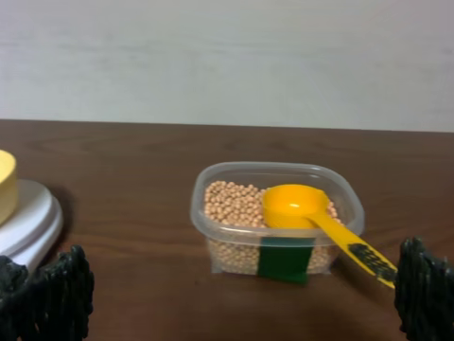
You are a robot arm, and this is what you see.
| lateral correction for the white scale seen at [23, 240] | Left |
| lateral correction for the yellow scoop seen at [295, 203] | Right |
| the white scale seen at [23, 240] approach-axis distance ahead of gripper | 6.2 inches |
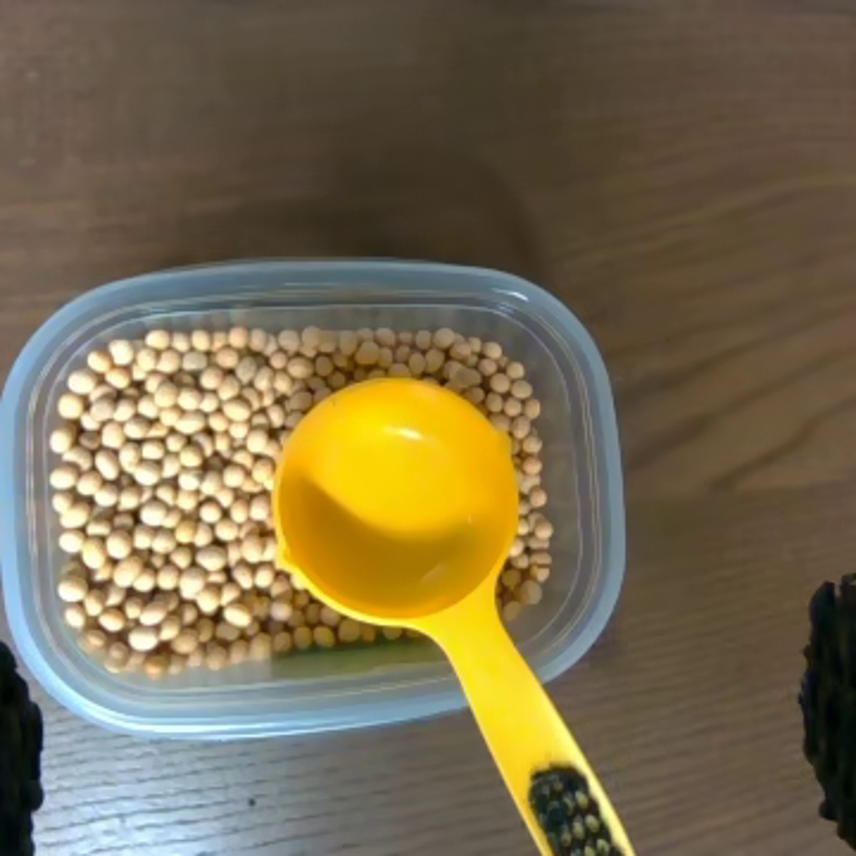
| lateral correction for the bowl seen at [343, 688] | Left |
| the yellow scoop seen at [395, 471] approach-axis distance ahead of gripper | 4.6 inches |
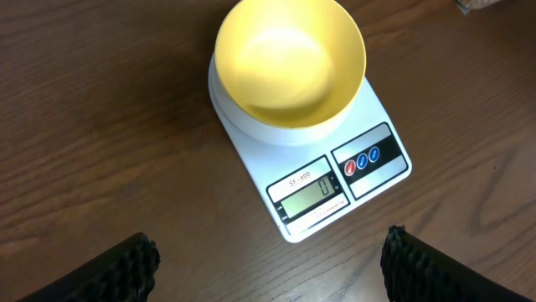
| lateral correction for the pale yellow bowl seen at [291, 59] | Right |
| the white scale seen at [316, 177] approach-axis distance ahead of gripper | 6.1 inches |
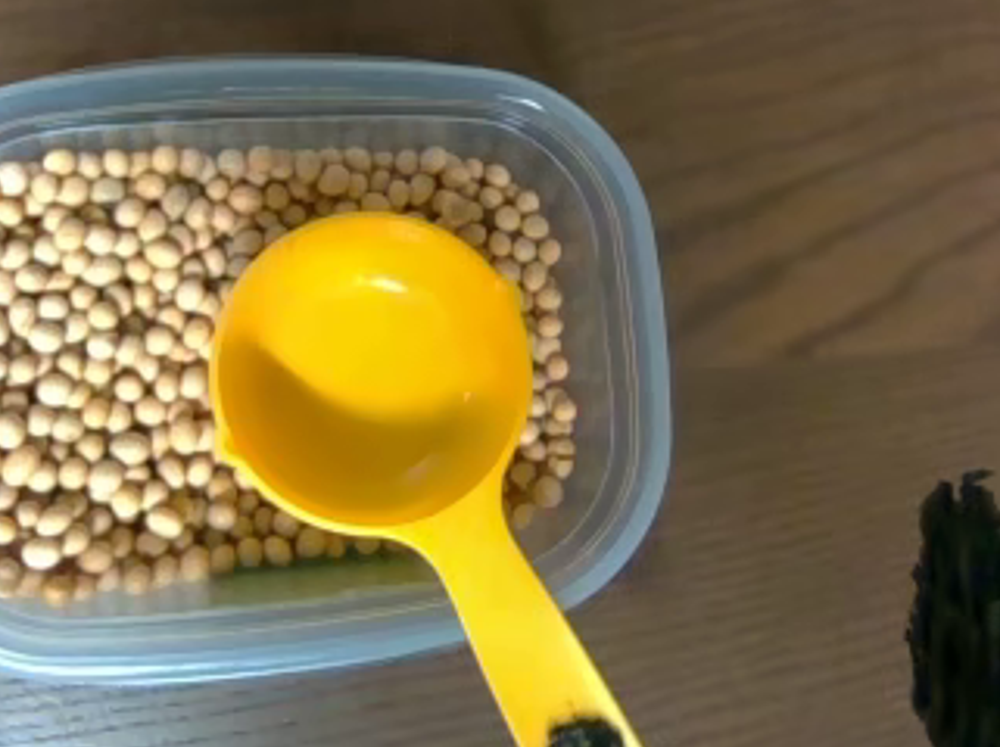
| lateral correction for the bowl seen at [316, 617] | Left |
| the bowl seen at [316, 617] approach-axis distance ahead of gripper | 3.3 inches |
